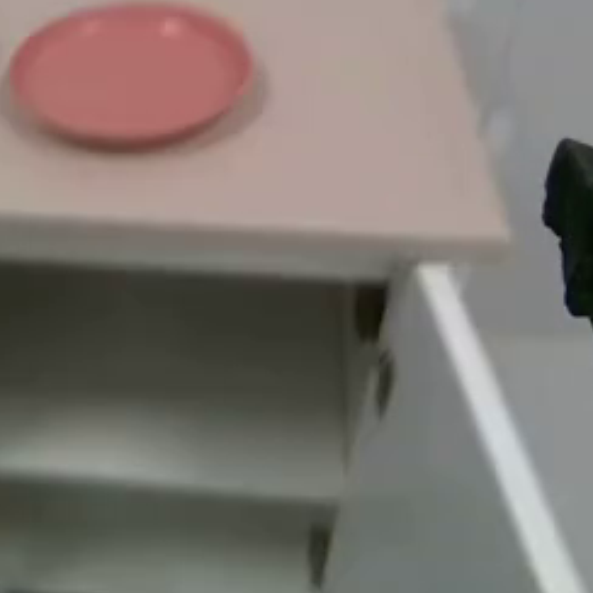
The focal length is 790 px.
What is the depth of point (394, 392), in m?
0.51
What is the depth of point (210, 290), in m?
0.87
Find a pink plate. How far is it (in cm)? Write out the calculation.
Pixel: (132, 71)
Opposite edges: (10, 75), (249, 75)
Span in pixels = 249 − 10 = 239 px
Real span ≈ 16.6 cm
Distance = focal length × real span / span in pixels = 790 × 16.6 / 239 = 54.9 cm
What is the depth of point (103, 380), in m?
0.80
